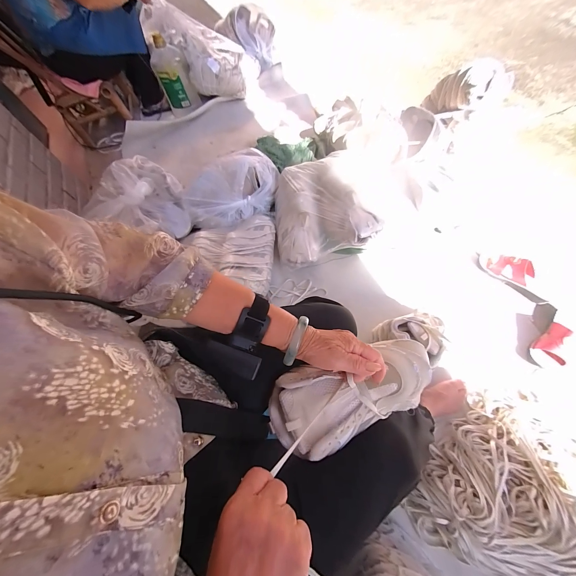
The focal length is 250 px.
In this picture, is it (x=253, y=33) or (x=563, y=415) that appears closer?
(x=563, y=415)

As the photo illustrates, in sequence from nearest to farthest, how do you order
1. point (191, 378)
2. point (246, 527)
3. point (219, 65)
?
point (246, 527) → point (191, 378) → point (219, 65)

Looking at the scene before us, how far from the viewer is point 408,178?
0.904m

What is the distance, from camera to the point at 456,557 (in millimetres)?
561

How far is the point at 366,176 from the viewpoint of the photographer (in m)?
0.964

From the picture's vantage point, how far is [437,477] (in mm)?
591

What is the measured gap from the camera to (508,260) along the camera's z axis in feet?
2.750

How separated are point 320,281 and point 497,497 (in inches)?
26.95

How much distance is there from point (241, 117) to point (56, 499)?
167.8 cm

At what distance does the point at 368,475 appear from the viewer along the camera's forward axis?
0.349m

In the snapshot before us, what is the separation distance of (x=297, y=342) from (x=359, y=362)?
0.079 meters

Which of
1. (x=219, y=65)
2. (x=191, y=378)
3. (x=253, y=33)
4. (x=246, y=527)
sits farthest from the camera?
(x=253, y=33)

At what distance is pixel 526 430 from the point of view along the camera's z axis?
63.7cm

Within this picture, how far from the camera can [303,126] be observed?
4.361ft

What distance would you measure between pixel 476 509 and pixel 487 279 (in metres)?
0.660

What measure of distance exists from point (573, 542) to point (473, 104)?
4.024 feet

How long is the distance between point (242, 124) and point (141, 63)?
0.537 meters

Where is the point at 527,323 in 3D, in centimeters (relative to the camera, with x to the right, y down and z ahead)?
(74.9, 11.0, 79.1)

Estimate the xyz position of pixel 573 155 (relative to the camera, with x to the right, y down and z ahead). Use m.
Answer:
(1.331, -0.620, 1.179)

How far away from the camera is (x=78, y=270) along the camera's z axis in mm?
199

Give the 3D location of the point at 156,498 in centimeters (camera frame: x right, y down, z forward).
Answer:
(-8.5, 13.6, 16.4)

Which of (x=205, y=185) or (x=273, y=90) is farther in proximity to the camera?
(x=273, y=90)

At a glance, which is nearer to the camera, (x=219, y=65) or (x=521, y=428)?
(x=521, y=428)
